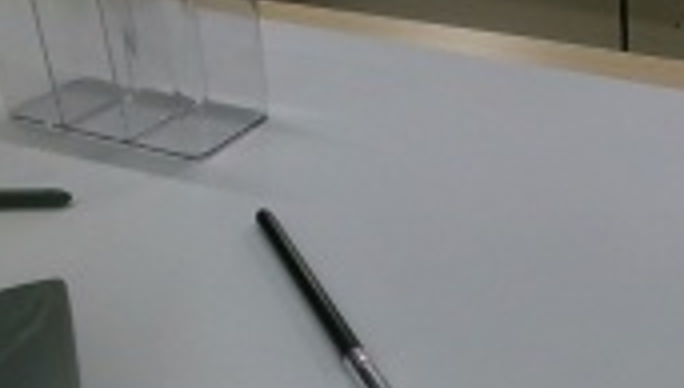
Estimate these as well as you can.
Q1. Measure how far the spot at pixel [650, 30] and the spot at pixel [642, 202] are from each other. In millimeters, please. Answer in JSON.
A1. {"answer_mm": 1278}

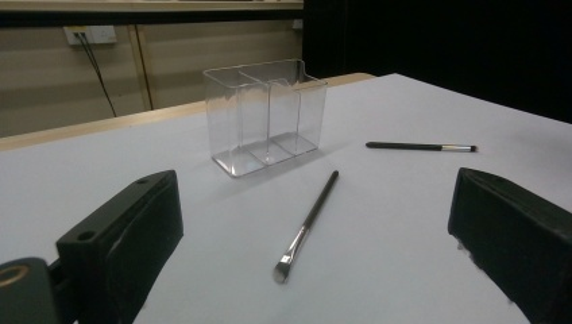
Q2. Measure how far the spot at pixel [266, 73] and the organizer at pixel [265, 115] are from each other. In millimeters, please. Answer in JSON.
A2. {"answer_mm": 72}

